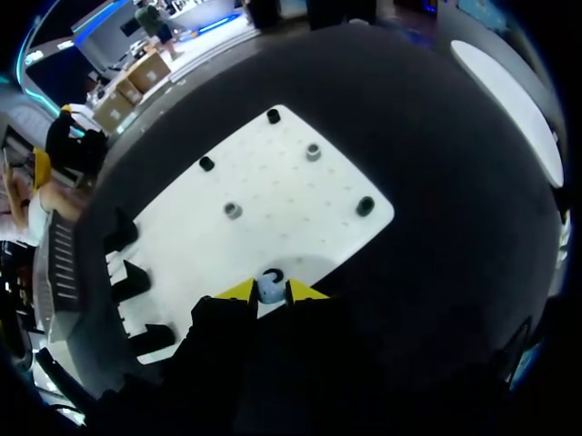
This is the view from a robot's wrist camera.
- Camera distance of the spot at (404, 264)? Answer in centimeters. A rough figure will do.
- Depth: 11 centimeters.
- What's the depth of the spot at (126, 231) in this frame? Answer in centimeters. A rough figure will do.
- Maybe 16 centimeters.
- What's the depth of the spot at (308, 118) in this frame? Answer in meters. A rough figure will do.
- Roughly 0.17 meters.
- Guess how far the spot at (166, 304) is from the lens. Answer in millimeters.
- Around 138 millimeters.
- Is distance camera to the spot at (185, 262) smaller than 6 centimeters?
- no
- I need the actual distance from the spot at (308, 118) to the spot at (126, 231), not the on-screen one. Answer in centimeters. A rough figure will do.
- Looks like 22 centimeters.
